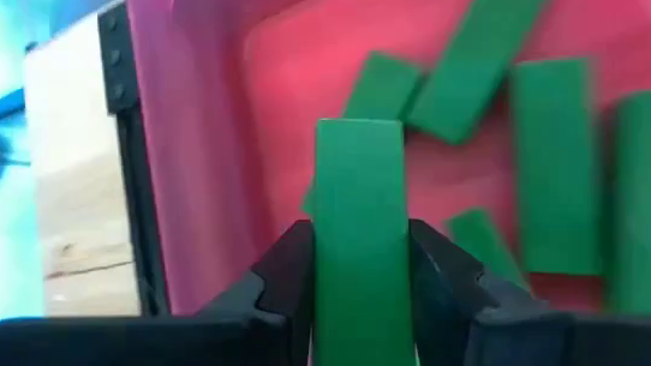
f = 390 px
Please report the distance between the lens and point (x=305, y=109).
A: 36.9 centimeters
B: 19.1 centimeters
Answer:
B
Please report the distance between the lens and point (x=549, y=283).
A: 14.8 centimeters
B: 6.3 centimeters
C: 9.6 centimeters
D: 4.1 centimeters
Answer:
A
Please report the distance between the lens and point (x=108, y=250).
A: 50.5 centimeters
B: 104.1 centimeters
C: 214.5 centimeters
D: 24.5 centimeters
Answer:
D
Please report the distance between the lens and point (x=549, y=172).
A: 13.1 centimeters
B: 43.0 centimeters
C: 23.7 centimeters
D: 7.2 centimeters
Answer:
A
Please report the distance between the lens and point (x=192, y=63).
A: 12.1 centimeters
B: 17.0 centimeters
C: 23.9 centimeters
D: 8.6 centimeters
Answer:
B
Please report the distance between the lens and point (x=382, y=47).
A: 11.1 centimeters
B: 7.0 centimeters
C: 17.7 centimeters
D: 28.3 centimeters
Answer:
C
